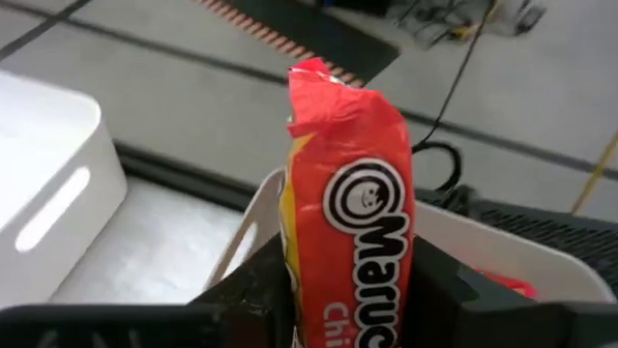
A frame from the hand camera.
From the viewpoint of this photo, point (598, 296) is 19 centimetres away.
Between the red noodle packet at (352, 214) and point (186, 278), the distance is 20 centimetres.
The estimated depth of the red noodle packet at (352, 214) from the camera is 6 centimetres.
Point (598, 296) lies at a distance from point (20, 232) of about 32 centimetres.
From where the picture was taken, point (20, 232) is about 17 centimetres away.
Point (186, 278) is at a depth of 23 centimetres.
